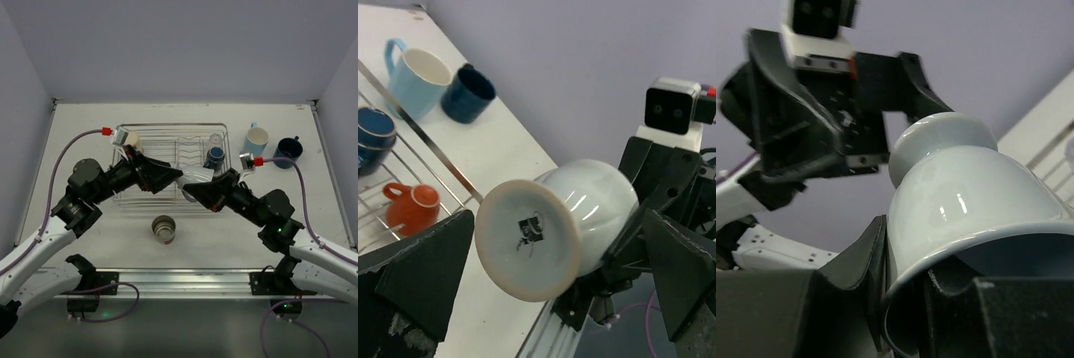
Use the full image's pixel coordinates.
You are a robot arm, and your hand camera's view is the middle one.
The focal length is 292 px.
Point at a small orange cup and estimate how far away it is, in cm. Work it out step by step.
Pixel: (410, 205)
Endpoints: (386, 209), (439, 209)
Span in the image = 439 - 386 = 53 px
Real span ≈ 6.7 cm
Depth = focal length * real span / span in the image = 292 * 6.7 / 53 = 36.9 cm
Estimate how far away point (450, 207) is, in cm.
49.9
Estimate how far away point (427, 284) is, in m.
0.101
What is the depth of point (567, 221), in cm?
15.6
